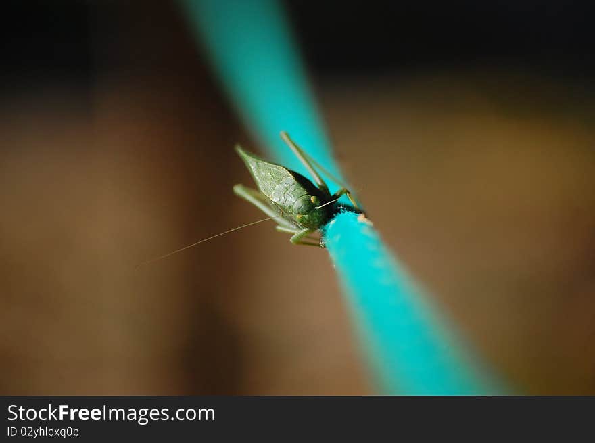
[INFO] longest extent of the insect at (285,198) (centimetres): 4.6
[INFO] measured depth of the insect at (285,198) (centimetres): 11.1
